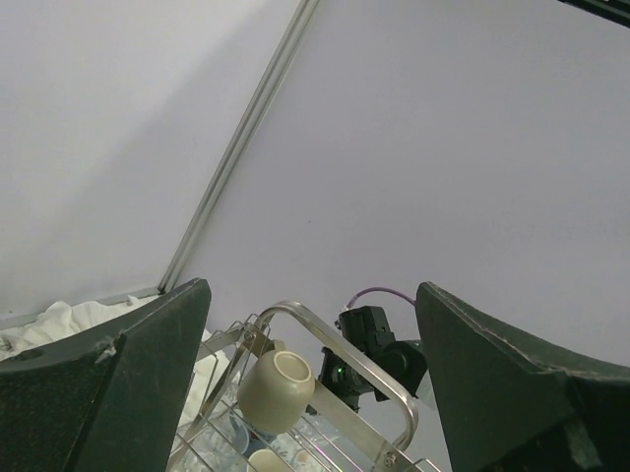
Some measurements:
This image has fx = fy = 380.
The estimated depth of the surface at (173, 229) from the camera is 36.7 in.
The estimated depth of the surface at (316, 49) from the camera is 31.6 in.
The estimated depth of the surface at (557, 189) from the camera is 25.0 in.
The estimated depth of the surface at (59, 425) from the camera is 2.6 in.
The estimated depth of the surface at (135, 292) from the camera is 37.6 in.
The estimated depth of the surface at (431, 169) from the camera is 28.4 in.
